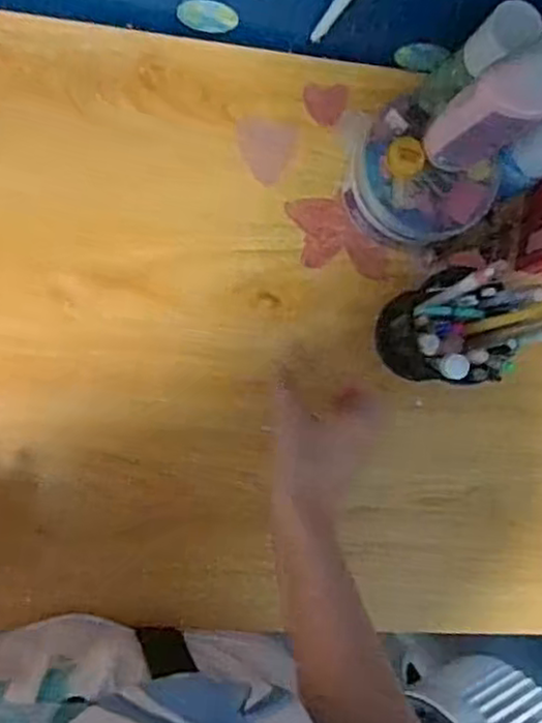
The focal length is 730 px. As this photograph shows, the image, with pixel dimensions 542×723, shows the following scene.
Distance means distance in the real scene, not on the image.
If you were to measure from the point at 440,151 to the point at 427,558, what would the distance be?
381 millimetres

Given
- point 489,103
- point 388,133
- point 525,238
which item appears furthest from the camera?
point 525,238

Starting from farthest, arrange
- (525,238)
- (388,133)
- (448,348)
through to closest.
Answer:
1. (525,238)
2. (388,133)
3. (448,348)

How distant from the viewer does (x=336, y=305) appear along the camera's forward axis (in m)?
0.659

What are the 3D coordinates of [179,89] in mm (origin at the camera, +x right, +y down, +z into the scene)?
(-81, -241, 654)

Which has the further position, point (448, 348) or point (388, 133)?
point (388, 133)

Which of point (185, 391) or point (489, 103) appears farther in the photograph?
point (185, 391)

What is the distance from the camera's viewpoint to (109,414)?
25.07 inches

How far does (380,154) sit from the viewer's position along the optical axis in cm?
61.7

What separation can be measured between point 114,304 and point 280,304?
145 mm

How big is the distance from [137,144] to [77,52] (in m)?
0.097

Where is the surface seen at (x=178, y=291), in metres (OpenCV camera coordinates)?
(-0.080, -0.061, 0.636)

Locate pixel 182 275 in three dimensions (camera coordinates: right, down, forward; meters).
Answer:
(-0.077, -0.074, 0.636)

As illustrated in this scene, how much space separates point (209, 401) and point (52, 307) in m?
0.157

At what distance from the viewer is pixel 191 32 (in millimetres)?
659

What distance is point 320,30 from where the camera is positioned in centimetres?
61.8

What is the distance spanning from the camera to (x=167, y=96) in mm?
653

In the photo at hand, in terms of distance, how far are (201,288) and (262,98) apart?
0.608 feet

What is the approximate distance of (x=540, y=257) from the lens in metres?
0.643

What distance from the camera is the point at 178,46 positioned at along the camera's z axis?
2.159 ft

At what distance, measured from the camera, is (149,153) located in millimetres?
646

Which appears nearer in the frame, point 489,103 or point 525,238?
point 489,103

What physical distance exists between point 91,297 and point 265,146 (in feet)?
0.679
